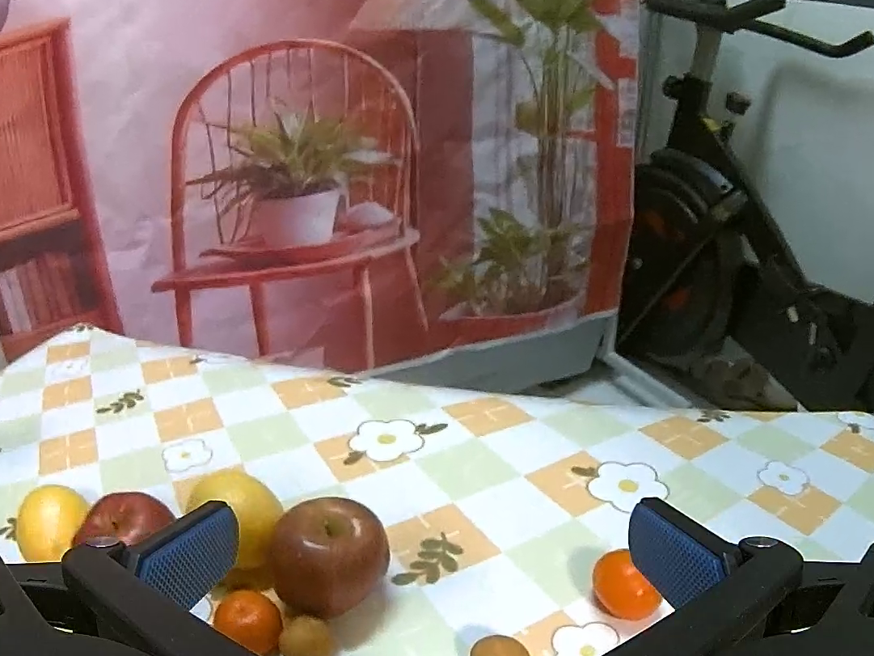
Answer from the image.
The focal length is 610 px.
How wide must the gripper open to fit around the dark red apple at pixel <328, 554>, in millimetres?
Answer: Looks like 61 mm.
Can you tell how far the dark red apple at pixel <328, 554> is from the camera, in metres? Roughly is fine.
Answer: 0.28 m from the camera.
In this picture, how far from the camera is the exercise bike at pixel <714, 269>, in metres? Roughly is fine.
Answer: The exercise bike at pixel <714, 269> sits about 1.18 m away.
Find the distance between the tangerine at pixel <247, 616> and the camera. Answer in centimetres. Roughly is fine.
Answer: Depth: 27 cm.
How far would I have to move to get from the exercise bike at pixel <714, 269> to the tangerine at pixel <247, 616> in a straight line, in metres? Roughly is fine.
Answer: Just about 1.18 m.
